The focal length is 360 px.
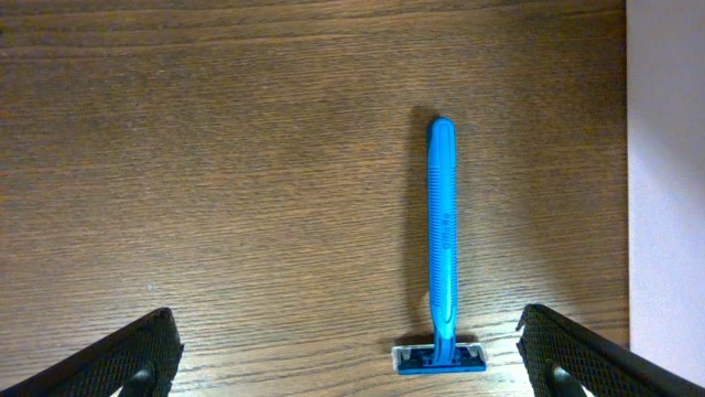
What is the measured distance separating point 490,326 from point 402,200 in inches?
2.96

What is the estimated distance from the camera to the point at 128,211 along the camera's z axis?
0.160 metres

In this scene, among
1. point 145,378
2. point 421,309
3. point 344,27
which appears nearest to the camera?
point 145,378

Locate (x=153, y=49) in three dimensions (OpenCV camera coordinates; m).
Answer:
(-0.083, -0.062, 0.148)

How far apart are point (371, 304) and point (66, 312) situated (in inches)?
5.72

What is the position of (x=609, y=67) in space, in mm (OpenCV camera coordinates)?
(107, -55, 148)

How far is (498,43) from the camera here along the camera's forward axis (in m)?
0.147

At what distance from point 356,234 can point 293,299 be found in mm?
43

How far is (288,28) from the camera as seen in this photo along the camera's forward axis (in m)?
0.146

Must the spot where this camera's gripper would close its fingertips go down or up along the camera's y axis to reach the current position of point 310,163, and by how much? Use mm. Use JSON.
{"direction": "up", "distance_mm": 49}

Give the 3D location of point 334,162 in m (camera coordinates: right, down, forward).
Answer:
(-0.008, -0.016, 0.156)

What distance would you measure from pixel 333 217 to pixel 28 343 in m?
0.161

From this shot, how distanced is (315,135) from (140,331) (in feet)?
0.325

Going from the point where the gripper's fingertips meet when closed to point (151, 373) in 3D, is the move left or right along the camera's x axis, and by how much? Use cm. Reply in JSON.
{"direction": "left", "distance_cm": 4.6}

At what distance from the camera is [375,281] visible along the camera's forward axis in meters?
0.165

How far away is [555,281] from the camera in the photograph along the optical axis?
0.542ft

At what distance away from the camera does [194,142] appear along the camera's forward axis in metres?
0.154

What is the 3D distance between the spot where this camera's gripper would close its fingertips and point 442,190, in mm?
72

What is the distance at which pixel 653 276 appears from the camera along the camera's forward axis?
0.482 feet

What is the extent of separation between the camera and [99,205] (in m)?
0.159

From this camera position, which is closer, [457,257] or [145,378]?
[145,378]

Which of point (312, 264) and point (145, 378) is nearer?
point (145, 378)

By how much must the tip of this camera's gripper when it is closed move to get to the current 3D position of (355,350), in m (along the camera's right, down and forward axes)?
(0.002, 0.039, 0.077)

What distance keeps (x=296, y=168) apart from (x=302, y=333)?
7.9 centimetres

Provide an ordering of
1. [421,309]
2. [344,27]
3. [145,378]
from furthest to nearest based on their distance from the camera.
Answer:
[421,309] → [344,27] → [145,378]

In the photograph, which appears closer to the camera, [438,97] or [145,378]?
[145,378]

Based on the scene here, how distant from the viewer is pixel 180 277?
6.50 inches
